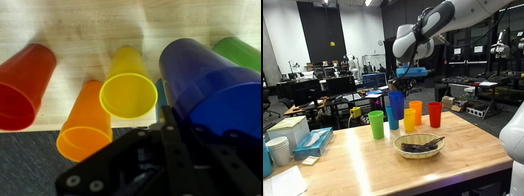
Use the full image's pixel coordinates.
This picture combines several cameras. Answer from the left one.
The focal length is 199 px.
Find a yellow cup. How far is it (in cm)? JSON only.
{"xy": [127, 92], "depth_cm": 35.9}
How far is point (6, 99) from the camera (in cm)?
32.2
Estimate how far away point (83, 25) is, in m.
0.354
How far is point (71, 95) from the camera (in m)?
0.444
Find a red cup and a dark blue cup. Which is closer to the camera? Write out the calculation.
Red cup: pixel (15, 87), depth: about 26.6 cm
Dark blue cup: pixel (195, 63), depth: about 17.3 cm
Depths: 17.3 < 26.6
Closer: dark blue cup
